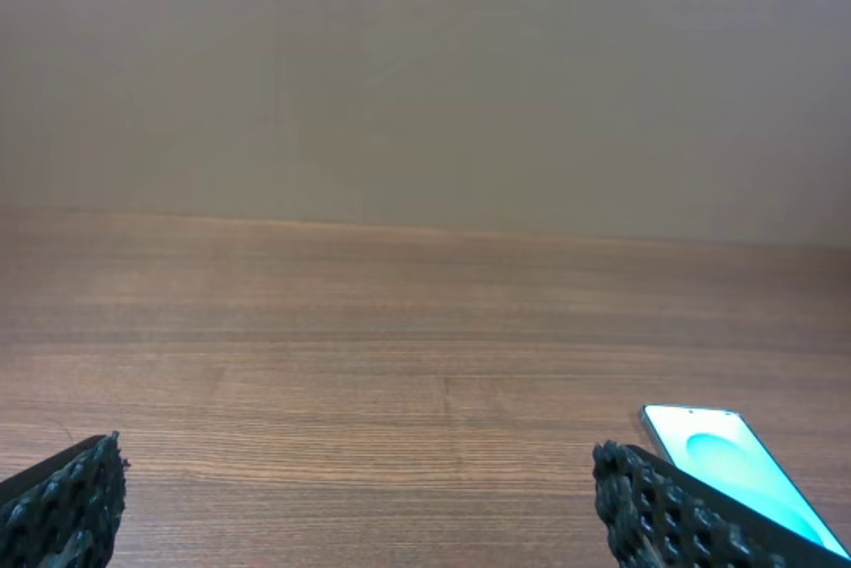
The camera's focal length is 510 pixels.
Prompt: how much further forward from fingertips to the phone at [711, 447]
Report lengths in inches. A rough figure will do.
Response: 7 in in the pointing direction.

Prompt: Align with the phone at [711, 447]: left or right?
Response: I'd say right.

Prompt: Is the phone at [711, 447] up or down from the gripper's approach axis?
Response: The gripper should go down.

